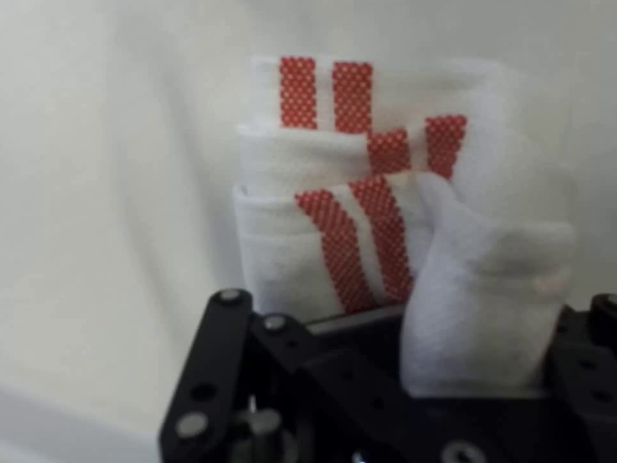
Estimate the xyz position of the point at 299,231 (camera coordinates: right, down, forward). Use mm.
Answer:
(-2, 0, 130)

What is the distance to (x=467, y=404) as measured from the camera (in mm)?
94

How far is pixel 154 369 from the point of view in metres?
0.18

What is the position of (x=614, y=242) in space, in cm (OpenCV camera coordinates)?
(10.1, 0.3, 15.0)

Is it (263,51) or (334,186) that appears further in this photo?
(263,51)

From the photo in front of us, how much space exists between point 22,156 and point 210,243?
0.08 meters

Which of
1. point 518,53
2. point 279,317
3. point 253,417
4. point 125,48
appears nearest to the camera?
point 253,417

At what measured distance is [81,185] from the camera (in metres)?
0.18

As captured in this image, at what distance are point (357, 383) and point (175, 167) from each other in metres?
0.12

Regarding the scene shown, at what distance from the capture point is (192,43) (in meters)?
0.17

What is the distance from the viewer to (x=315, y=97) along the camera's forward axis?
12.6 cm

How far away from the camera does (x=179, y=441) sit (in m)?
0.08

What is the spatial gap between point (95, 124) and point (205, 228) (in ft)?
0.18

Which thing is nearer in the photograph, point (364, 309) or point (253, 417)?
point (253, 417)

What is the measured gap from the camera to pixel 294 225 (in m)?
0.13

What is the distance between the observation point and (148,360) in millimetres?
185

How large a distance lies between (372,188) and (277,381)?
0.06m

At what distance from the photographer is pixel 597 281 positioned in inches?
5.98

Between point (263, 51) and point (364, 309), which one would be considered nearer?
point (364, 309)

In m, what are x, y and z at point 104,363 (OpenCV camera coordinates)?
(-0.079, 0.051, 0.188)

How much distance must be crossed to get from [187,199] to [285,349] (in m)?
0.09

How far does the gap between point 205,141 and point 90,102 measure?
0.05 m

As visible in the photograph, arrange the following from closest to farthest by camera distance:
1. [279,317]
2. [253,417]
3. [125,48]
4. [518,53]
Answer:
1. [253,417]
2. [279,317]
3. [518,53]
4. [125,48]
